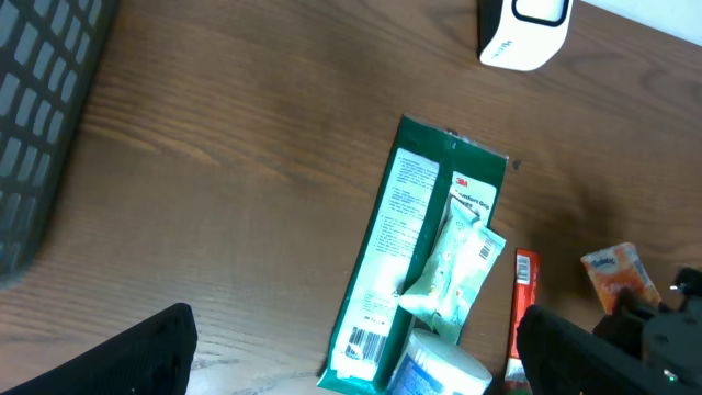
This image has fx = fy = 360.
Could you estimate the x, y, z coordinates of the barcode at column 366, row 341 relative to the camera? I'd like them in m, and the axes are x forward, y left, z up.
(0.360, -0.014, -0.145)

What is the 3D position of the packet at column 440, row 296 relative to the camera, given as x, y, z in m with axes x forward, y left, z up?
(0.352, -0.086, -0.097)

